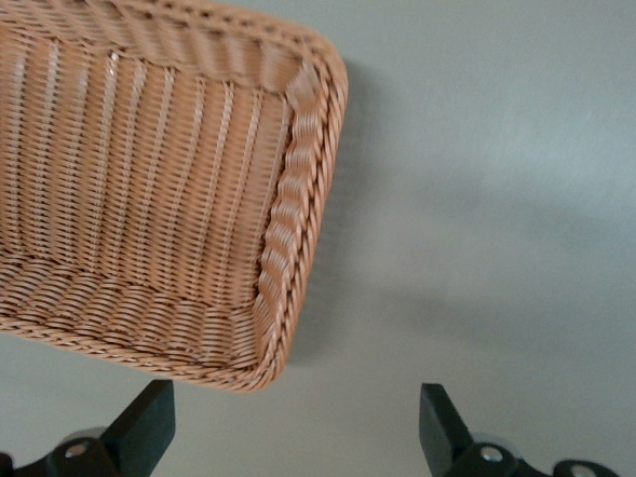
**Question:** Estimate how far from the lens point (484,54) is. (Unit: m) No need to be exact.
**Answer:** 0.29 m

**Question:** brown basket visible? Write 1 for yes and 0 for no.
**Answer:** 1

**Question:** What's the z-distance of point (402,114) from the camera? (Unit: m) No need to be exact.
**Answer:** 0.31 m

